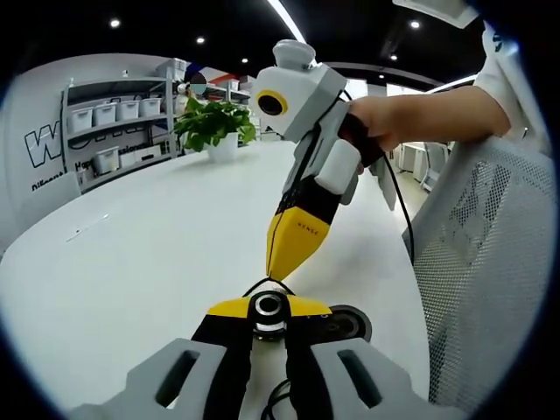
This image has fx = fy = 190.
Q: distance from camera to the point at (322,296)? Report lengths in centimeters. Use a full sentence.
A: The point at (322,296) has a depth from the camera of 14.5 centimetres.
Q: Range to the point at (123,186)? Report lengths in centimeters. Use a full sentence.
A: From the lens, the point at (123,186) is about 53.7 centimetres away.
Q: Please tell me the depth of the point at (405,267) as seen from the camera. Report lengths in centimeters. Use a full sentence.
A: In camera coordinates, the point at (405,267) has a depth of 16.3 centimetres.
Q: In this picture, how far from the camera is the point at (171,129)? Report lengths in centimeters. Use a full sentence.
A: The distance from the camera to the point at (171,129) comes out to 198.6 centimetres.
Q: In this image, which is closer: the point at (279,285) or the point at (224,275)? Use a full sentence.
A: In this photo, of the point at (279,285) and the point at (224,275), the one closer to the camera is the point at (279,285).
